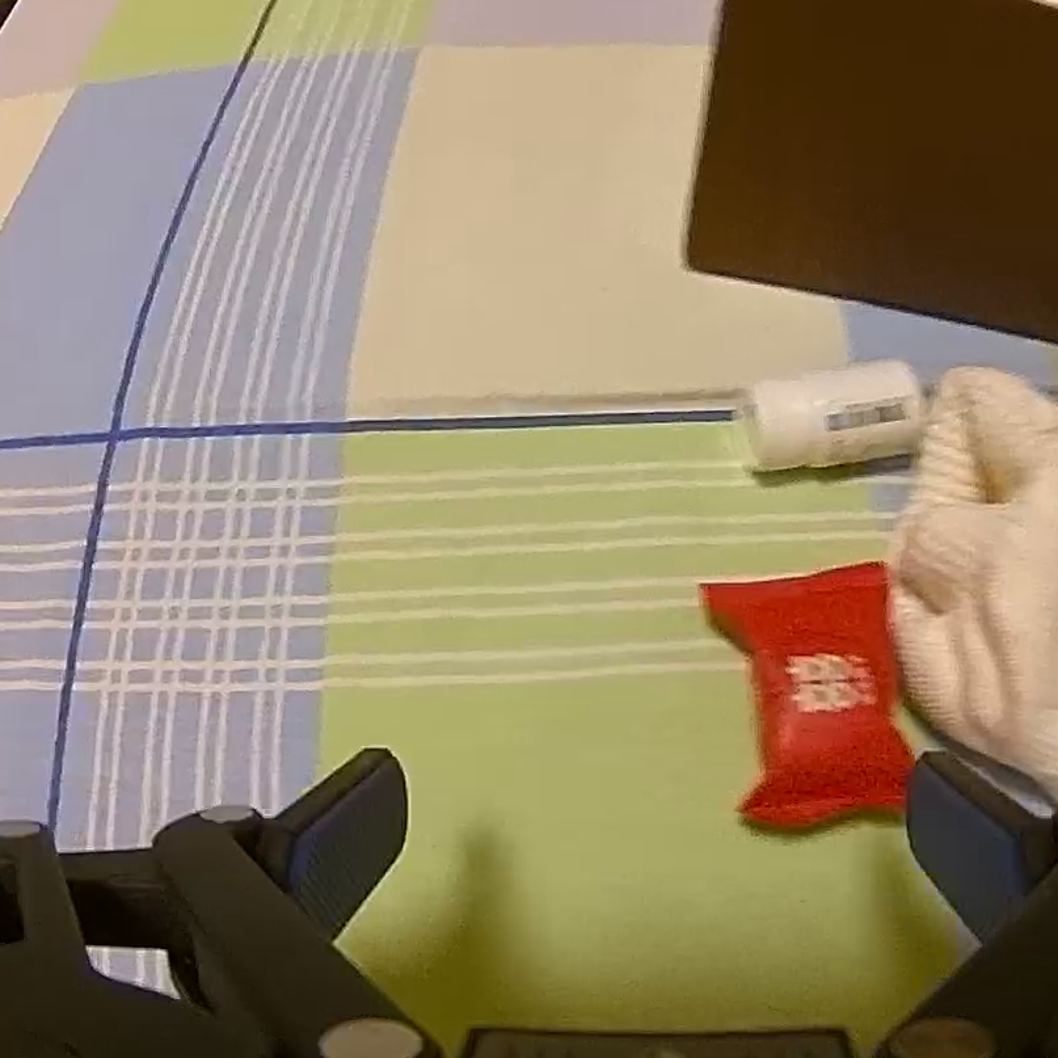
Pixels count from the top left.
Moving sideways, through which edge could the white roll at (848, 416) leave the frame after the shorter trip: right or left?
Answer:
right
Would the right arm have the shorter reach to the white roll, if arms stood at the photo's left and right edges?
Answer:
yes
Assuming x increases rightward, does the brown box at (1037, 155) have a larger x-coordinate than the image's centre pixel?
Answer:
yes
After mirroring the image top-to-bottom, which would appear higher, the white roll or the red candy packet at (818, 646)?
Answer:
the red candy packet
